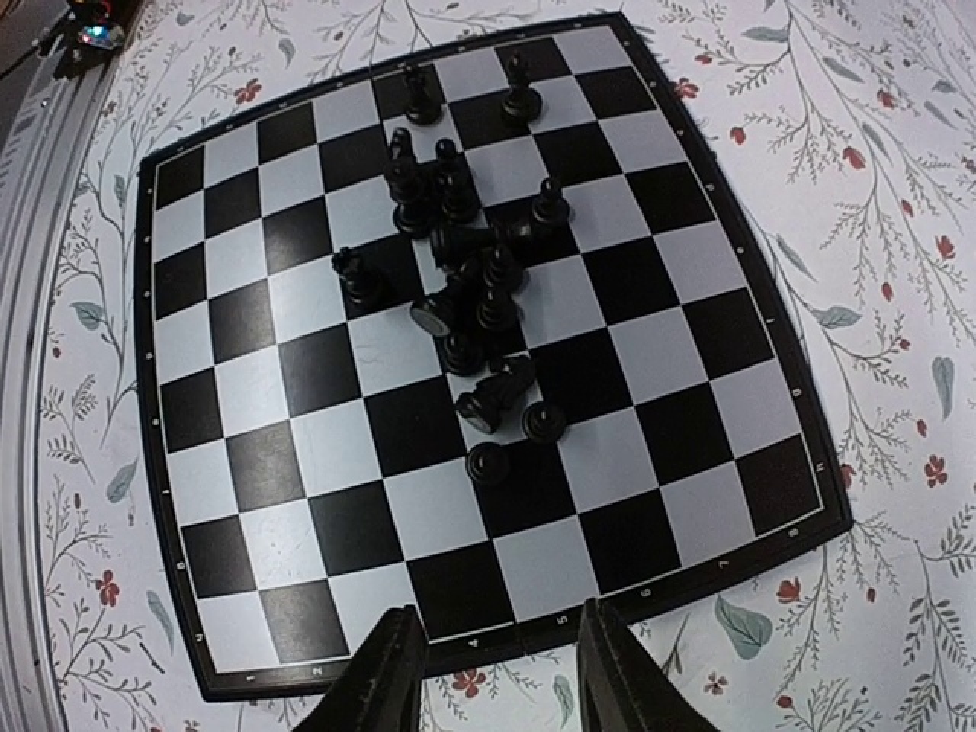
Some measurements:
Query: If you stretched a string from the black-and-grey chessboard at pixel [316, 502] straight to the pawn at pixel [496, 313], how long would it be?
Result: 3.8 inches
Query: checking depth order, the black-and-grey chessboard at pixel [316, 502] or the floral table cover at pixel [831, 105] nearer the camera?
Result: the black-and-grey chessboard
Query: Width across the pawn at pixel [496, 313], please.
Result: 0.6 inches
